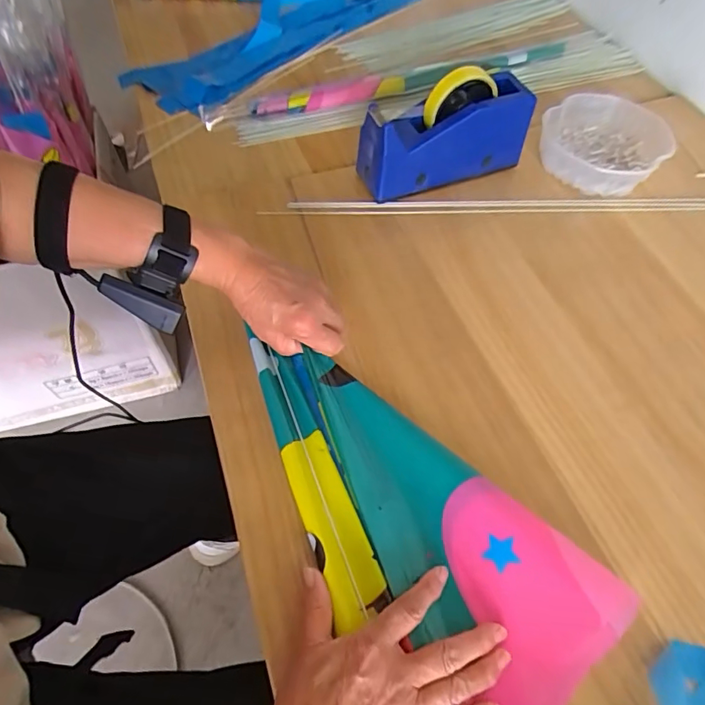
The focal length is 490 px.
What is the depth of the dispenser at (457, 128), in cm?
58.4
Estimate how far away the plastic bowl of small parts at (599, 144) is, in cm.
63.4
